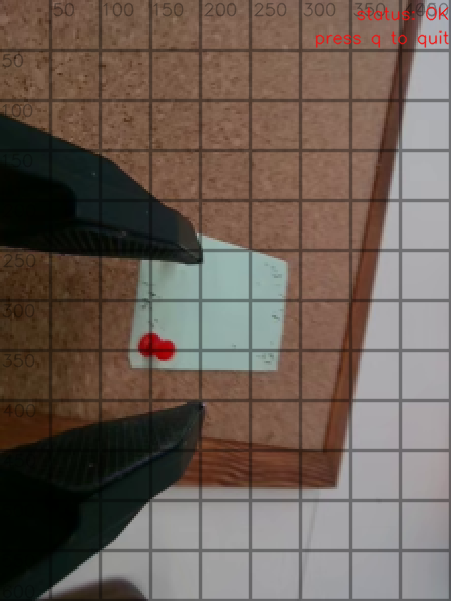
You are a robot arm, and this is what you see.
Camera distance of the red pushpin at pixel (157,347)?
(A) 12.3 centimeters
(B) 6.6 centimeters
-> A
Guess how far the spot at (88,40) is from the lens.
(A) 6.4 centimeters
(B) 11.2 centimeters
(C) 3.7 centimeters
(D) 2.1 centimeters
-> B
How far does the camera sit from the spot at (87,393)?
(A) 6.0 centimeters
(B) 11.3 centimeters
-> B
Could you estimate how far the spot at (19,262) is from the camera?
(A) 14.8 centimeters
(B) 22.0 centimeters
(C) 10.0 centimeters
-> C
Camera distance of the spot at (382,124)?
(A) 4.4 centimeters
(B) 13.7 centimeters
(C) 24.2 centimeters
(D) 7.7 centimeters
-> C
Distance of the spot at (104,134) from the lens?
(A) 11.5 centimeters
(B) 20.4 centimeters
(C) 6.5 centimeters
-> A
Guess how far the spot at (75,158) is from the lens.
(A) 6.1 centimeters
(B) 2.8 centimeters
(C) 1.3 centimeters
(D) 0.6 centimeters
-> A
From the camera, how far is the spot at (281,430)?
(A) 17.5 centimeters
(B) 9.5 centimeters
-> A
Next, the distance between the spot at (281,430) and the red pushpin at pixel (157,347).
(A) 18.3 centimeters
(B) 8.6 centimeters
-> B
